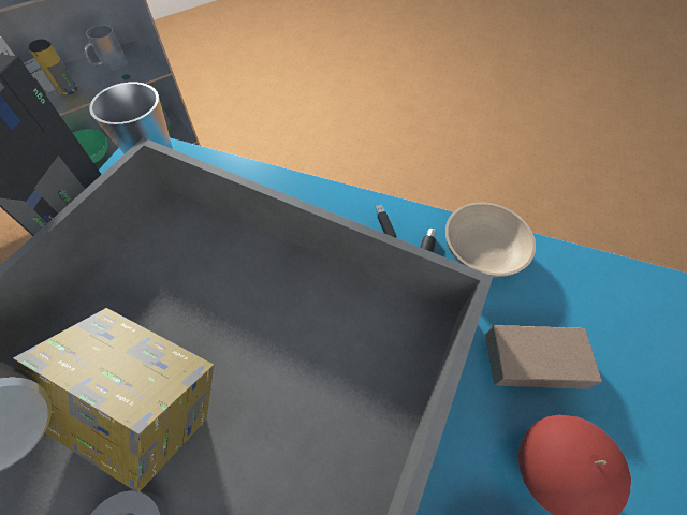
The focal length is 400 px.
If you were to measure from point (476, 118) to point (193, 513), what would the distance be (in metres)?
1.96

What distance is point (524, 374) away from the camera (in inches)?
14.11

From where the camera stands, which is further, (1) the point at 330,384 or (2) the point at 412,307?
(2) the point at 412,307

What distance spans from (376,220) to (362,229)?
10.4 cm

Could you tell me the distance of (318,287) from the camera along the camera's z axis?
0.43 meters

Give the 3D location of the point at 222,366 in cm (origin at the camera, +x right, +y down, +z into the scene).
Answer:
(-11.6, 10.5, 38.1)

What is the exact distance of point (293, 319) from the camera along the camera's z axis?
0.41m

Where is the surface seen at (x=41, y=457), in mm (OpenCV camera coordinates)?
(-258, 171, 337)

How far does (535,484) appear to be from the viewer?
299mm

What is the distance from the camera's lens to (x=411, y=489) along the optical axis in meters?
0.27

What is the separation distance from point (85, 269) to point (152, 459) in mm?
240

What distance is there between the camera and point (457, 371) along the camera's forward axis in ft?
1.02

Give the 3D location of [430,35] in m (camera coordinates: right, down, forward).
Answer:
(0.504, -1.277, 2.276)

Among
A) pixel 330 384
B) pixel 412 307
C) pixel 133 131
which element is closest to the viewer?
pixel 330 384

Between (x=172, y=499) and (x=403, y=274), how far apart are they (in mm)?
282

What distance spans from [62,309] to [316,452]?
0.977 ft

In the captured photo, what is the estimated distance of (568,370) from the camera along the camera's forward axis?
361 mm

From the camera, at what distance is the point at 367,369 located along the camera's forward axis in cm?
38.2

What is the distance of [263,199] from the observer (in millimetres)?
412

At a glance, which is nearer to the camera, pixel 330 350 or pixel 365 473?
pixel 365 473

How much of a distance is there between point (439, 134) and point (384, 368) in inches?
65.04

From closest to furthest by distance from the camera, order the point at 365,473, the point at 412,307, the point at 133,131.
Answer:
the point at 365,473 → the point at 412,307 → the point at 133,131

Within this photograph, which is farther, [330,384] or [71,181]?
[71,181]
